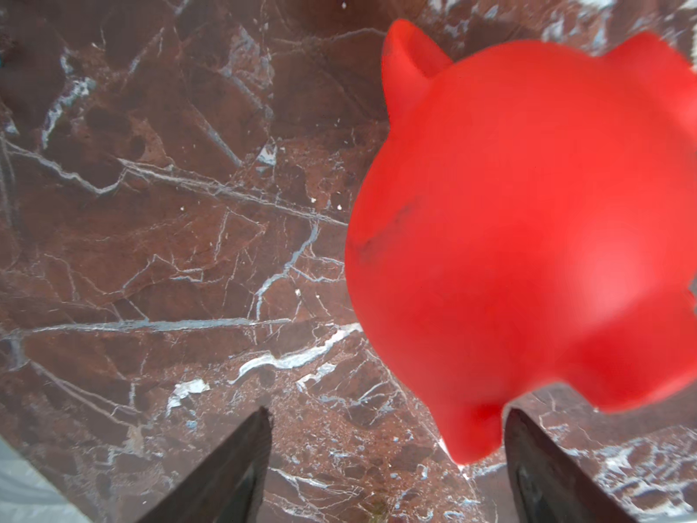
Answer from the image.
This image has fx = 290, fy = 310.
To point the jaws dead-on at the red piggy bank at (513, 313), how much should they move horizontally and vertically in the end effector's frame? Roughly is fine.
Right: 1 inch / up: 2 inches
